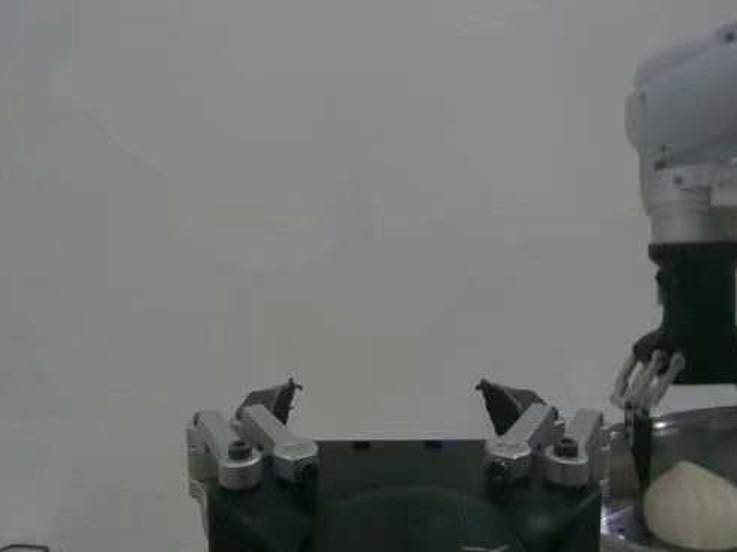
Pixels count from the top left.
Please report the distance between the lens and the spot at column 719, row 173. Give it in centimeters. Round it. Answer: 31cm
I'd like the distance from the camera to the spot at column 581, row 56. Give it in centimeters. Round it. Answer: 63cm
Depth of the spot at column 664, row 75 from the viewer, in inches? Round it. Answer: 13in
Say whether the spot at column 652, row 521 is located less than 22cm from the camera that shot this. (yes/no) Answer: No
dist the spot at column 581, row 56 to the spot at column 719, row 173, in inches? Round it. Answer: 15in
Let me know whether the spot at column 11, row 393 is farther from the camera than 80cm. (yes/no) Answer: No
